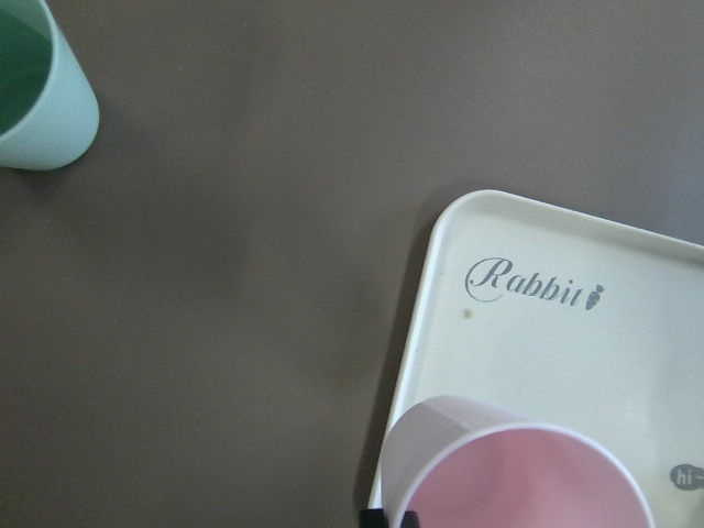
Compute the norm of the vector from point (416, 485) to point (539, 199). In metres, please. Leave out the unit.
0.206

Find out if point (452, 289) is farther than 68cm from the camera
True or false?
false

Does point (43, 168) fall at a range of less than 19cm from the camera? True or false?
false

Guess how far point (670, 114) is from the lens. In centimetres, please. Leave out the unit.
32.4

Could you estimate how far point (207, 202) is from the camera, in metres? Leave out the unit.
0.278

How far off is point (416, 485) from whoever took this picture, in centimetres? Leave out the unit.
16.2

